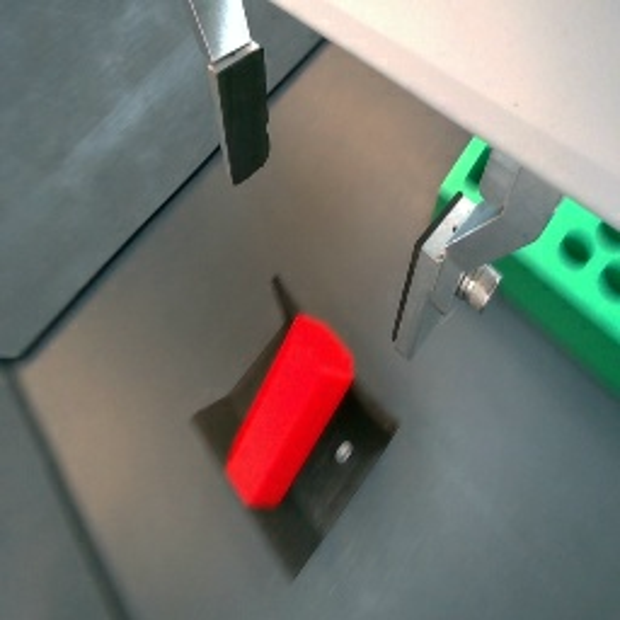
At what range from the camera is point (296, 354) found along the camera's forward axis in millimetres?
240

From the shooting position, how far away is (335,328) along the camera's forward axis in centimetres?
34.5

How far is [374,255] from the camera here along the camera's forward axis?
14.19 inches

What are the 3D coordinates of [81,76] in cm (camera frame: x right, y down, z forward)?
(-21.0, -16.6, 35.4)

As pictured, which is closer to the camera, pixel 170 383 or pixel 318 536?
pixel 318 536

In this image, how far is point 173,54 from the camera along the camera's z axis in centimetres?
38.0

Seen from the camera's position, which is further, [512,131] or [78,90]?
[78,90]

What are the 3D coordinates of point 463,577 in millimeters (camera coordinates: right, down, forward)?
(120, 150, 279)

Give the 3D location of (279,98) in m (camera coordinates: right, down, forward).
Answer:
(-0.026, -0.180, 0.428)

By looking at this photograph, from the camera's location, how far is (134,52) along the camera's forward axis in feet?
1.21

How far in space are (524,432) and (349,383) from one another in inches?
6.35

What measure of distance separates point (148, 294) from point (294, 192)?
0.17m

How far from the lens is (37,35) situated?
0.34 metres

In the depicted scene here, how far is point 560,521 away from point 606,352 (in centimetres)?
10.2

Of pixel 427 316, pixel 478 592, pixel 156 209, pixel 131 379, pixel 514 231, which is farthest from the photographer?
pixel 156 209

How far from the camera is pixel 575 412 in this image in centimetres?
30.2

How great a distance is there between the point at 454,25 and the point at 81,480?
1.245ft

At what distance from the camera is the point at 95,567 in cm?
31.0

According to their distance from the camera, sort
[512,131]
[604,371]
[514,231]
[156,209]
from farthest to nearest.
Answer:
[156,209] > [604,371] > [514,231] > [512,131]

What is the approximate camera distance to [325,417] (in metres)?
0.26

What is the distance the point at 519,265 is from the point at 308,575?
24.7 cm

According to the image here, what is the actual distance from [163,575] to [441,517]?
22.5 centimetres
